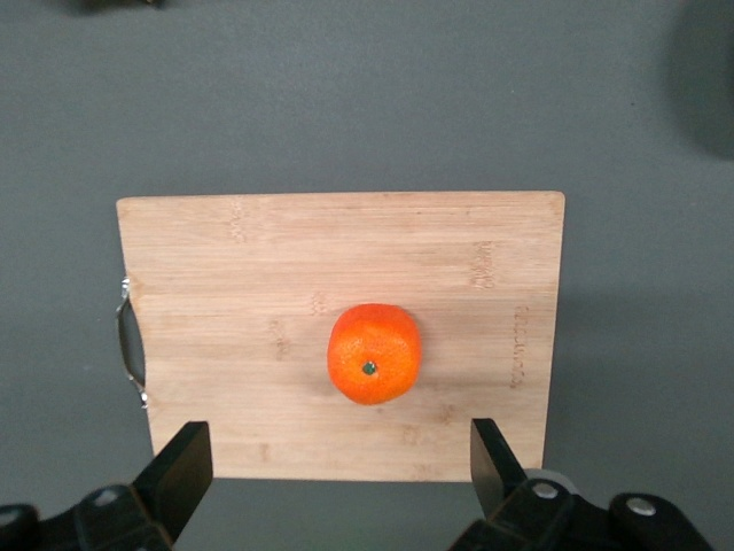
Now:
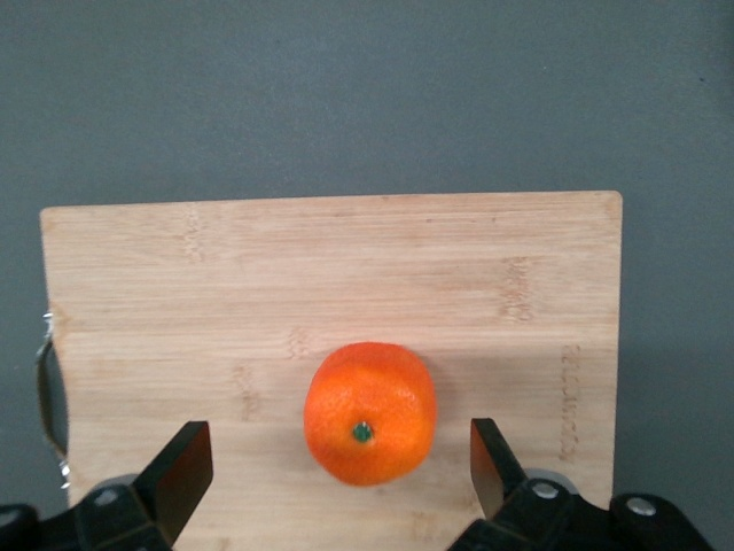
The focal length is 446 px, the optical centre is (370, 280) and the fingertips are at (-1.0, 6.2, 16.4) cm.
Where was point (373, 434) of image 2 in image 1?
[376, 369]
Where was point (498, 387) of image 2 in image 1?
[467, 336]
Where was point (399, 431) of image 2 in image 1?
[395, 367]
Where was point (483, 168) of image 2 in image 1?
[461, 170]
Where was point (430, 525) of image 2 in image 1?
[415, 433]
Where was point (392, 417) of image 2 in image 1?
[390, 358]
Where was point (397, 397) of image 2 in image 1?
[394, 344]
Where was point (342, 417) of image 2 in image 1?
[355, 358]
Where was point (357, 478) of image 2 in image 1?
[364, 399]
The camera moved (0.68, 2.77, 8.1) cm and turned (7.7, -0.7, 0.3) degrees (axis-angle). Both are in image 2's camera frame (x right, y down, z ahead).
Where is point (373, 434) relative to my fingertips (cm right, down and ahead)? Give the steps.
In image 1: (376, 369)
Lens distortion: small
With the camera's turn undone = (376, 369) rotated by (-7.7, 0.7, -0.3) degrees = (382, 433)
Shift in x = 382 - 373 = 9 px, too small to triangulate
Estimated depth ≈ 20.3 cm
Right of the camera = (x - centre x) * depth / focal length = (373 - 370) * 20.3 / 446 = 0.1 cm
Down from the camera = (y - centre y) * depth / focal length = (434 - 280) * 20.3 / 446 = 7.0 cm
Offset = (right, down, depth) - fingertips = (0.1, 7.0, 20.3) - (-1.0, 6.2, 16.4) = (1.1, 0.8, 3.9) cm
Is that point where the fingertips would close? no
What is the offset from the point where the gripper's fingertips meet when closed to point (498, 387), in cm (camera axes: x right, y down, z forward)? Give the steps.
In image 1: (467, 336)
Lens distortion: small
With the camera's turn undone = (467, 336) rotated by (-7.7, 0.7, -0.3) degrees = (476, 398)
Shift in x = 476 - 498 = -22 px
Pixels from centre = 476 - 370 = 106 px
Depth = (focal length * move right - pixels from centre * move ahead) / shift = (446 * 0.68 - 106 * 8.1) / (-22) = (303.28 - 858.6) / (-22) = -555.32 / (-22) = 25.2 cm
Right of the camera = (x - centre x) * depth / focal length = (498 - 370) * 25.2 / 446 = 7.2 cm
Down from the camera = (y - centre y) * depth / focal length = (387 - 280) * 25.2 / 446 = 6.0 cm
Offset = (right, down, depth) - fingertips = (7.2, 6.0, 25.2) - (-1.0, 6.2, 16.4) = (8.2, -0.2, 8.8) cm
Is that point where the fingertips would close? no
